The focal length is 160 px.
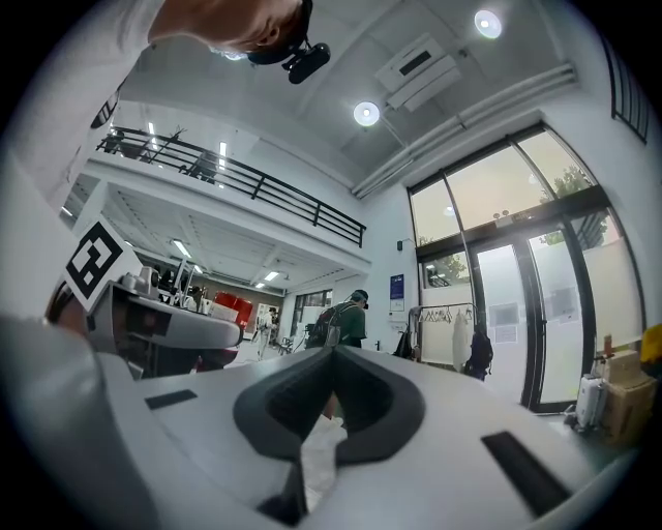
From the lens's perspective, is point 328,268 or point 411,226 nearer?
point 411,226

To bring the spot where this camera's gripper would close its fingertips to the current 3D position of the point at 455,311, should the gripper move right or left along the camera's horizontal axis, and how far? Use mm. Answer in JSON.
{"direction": "right", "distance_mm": 1754}

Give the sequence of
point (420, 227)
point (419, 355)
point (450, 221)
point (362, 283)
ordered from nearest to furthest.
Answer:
point (419, 355) → point (450, 221) → point (420, 227) → point (362, 283)

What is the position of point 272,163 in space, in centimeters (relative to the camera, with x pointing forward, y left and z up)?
(305.4, 143.0, 243.6)

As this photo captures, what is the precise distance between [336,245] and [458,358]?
107.26 inches

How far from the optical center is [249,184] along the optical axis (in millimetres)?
2494

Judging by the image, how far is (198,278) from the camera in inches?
197.06

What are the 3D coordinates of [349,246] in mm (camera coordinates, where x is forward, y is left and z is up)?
(3243, -309, 453)

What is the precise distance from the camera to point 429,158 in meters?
2.789

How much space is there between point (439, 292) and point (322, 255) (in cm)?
221.3

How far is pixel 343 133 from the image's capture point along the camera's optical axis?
348.1 cm

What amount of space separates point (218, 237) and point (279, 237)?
1.742 metres

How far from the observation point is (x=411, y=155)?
2959 millimetres

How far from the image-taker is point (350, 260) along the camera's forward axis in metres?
3.285

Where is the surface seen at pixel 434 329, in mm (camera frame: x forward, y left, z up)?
(2209, -1655, -1011)

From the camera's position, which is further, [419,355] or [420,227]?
[420,227]

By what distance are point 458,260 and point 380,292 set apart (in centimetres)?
158.0

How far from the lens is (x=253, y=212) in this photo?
89.71 inches

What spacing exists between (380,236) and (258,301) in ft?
18.047

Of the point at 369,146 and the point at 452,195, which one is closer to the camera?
the point at 452,195

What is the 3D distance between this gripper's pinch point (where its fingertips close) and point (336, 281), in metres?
4.367

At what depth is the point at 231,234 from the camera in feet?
9.310

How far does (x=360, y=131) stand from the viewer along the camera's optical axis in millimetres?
3382

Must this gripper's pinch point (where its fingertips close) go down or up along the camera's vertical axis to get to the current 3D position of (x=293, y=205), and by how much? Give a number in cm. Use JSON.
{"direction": "up", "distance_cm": 130.3}

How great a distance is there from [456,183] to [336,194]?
9.463 feet

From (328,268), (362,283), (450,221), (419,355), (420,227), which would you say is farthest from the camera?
(328,268)

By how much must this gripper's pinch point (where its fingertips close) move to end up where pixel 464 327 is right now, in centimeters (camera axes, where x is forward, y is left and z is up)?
(148.7, -169.6, -71.4)
